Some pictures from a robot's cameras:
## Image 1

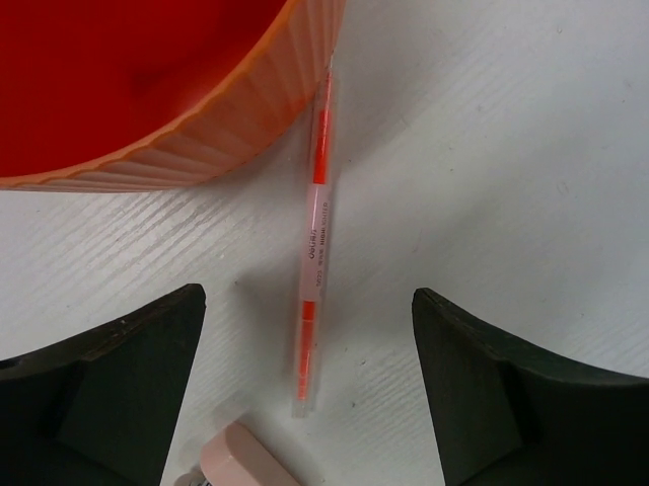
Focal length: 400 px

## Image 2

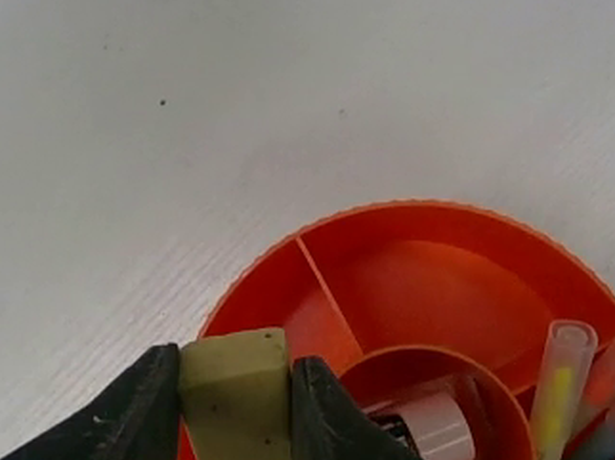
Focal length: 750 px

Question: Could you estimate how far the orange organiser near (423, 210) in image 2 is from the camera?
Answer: 23.5 centimeters

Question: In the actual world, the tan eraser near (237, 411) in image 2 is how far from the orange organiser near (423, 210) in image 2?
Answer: 11.6 centimeters

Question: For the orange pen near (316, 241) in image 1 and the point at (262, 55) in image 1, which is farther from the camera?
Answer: The orange pen near (316, 241) in image 1

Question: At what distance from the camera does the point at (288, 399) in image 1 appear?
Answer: 17.8 centimeters

